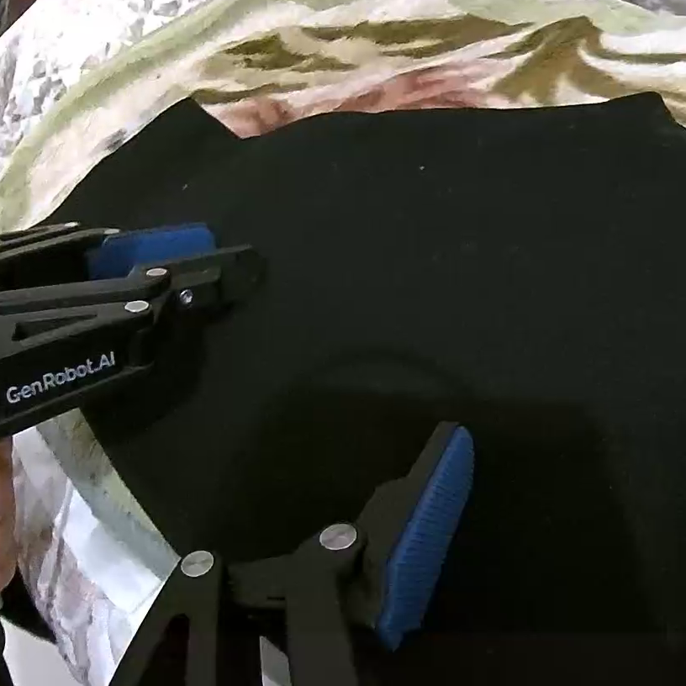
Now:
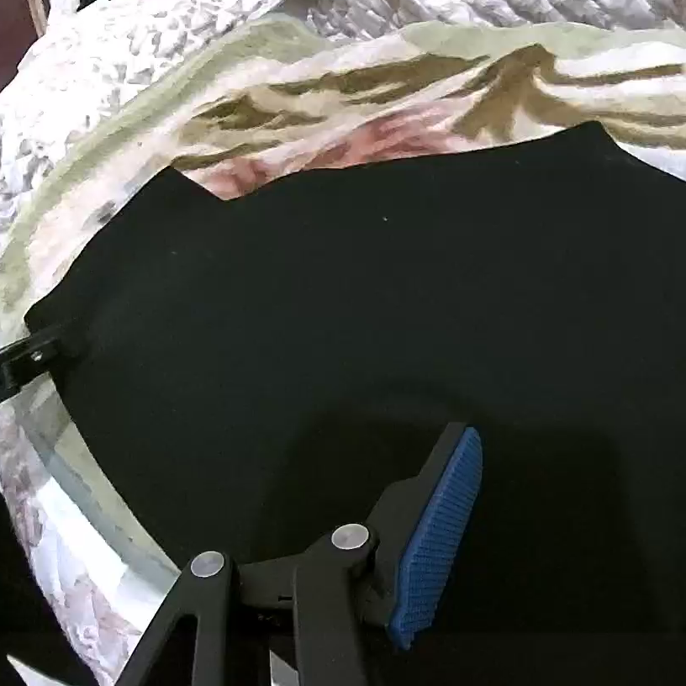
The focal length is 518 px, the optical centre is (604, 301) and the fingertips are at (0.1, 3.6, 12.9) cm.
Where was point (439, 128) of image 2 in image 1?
[479, 86]
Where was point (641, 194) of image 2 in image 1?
out of view
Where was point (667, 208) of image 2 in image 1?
out of view
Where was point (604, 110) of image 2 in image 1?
[653, 88]
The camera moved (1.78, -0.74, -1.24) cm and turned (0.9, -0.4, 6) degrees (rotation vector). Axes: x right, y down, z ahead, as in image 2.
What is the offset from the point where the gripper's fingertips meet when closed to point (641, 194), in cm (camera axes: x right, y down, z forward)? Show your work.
In image 1: out of view, so can't triangulate
Depth by eye ≈ 19.8 cm
Right of the camera = (x - centre x) × depth / focal length = (641 - 604) × 19.8 / 518 = 1.4 cm
Down from the camera = (y - centre y) × depth / focal length = (194 - 301) × 19.8 / 518 = -4.1 cm
Offset = (right, down, depth) - fingertips = (1.4, -4.1, 19.8) - (0.1, 3.6, 12.9) = (1.3, -7.7, 6.9) cm
Between the fingers? no
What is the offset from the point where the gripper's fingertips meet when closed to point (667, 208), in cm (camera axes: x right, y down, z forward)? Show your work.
In image 1: out of view, so can't triangulate
Depth by eye ≈ 19.1 cm
Right of the camera = (x - centre x) × depth / focal length = (667 - 604) × 19.1 / 518 = 2.3 cm
Down from the camera = (y - centre y) × depth / focal length = (208 - 301) × 19.1 / 518 = -3.4 cm
Offset = (right, down, depth) - fingertips = (2.3, -3.4, 19.1) - (0.1, 3.6, 12.9) = (2.2, -7.0, 6.2) cm
Between the fingers? no
